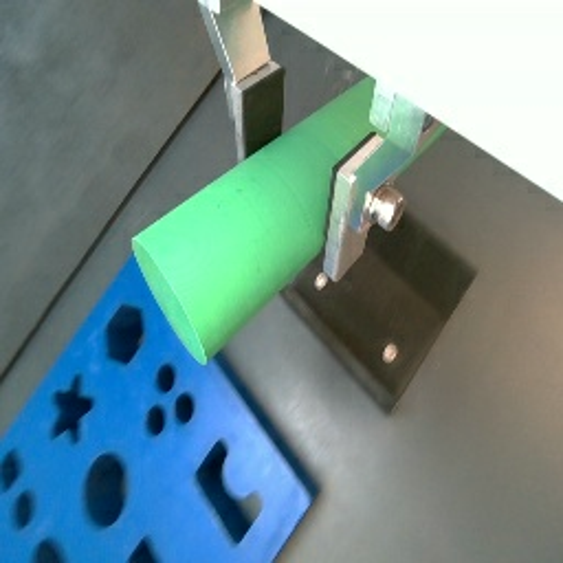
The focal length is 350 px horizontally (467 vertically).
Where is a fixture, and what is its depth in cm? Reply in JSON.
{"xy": [396, 311], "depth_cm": 29.4}
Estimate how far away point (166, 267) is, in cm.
10.8
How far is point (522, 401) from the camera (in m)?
0.262
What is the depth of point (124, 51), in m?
0.370
